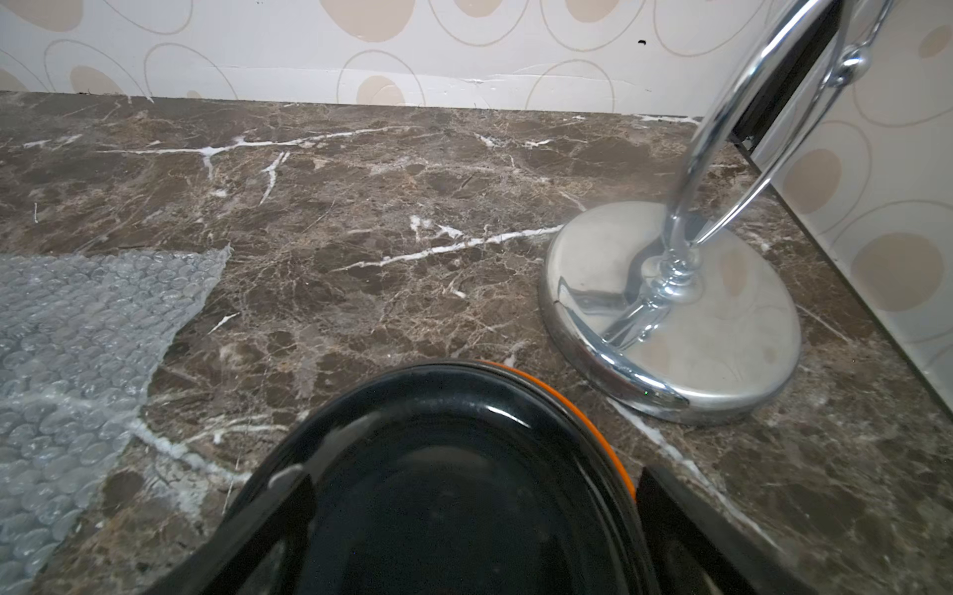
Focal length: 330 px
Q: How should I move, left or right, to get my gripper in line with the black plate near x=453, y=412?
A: left
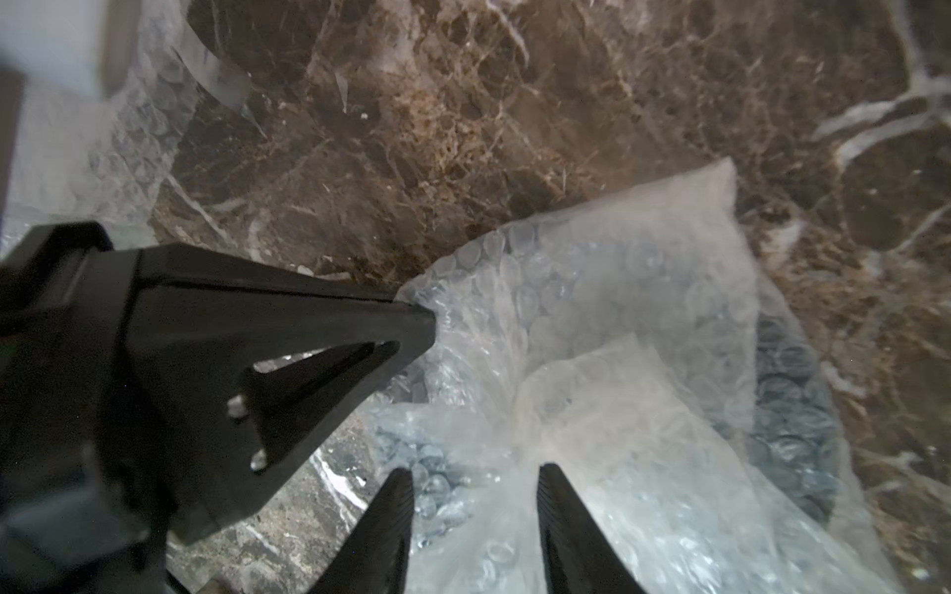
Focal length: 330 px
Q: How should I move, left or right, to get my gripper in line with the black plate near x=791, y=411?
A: right
